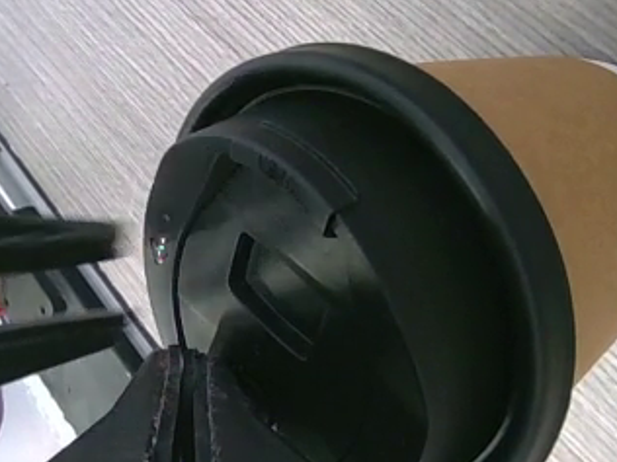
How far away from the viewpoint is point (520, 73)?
0.14 m

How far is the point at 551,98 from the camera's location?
0.453ft

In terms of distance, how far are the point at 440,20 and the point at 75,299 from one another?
0.28m

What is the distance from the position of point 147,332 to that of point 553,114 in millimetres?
283

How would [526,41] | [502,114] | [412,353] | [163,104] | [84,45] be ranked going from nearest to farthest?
[412,353] → [502,114] → [526,41] → [163,104] → [84,45]

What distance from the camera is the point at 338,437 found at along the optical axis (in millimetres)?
118

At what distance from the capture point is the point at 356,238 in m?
0.10

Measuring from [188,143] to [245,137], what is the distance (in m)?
0.01

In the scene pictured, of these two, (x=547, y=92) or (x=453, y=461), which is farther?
(x=547, y=92)

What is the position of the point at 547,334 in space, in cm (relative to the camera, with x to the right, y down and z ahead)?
(3.1, 1.4, 10.4)

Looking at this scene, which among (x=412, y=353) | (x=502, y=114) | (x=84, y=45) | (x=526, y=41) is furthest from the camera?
(x=84, y=45)

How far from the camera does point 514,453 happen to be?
11.0cm

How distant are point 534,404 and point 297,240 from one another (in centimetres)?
3.9

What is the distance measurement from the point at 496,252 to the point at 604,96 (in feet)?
0.21

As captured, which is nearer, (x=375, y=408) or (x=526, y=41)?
(x=375, y=408)

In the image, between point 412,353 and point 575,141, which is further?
point 575,141

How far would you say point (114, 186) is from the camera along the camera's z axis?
1.180 feet

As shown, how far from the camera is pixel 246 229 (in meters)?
0.12

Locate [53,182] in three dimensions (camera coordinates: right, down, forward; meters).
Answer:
(-0.139, -0.027, 0.406)

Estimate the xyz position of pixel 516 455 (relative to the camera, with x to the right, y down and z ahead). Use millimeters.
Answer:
(29, 31, 109)

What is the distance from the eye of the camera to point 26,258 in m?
0.12

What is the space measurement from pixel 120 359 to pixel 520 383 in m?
0.33

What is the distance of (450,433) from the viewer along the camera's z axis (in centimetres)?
10.6
